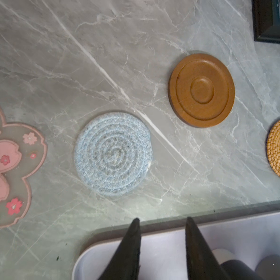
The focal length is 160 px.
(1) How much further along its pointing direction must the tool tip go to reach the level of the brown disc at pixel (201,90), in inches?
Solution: 7.6in from the fingertips.
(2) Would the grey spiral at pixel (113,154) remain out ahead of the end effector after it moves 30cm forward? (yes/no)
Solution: no
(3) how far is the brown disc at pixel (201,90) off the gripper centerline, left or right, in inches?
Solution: Looks like 2.6in to the right.
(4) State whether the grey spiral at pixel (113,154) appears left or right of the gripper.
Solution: Left, that's it.
